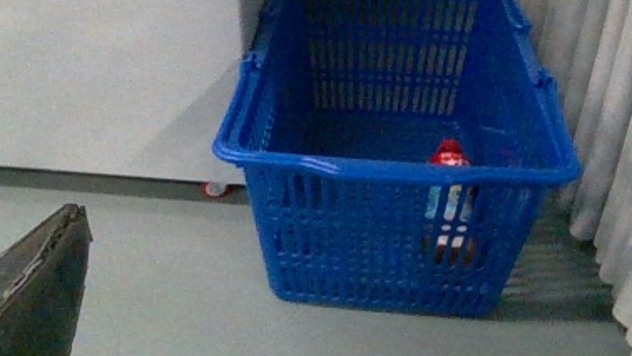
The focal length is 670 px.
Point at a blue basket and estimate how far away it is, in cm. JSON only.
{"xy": [377, 64], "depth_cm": 100.6}
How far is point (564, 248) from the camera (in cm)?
84.7
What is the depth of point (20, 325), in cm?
8.1
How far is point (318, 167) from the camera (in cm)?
63.4
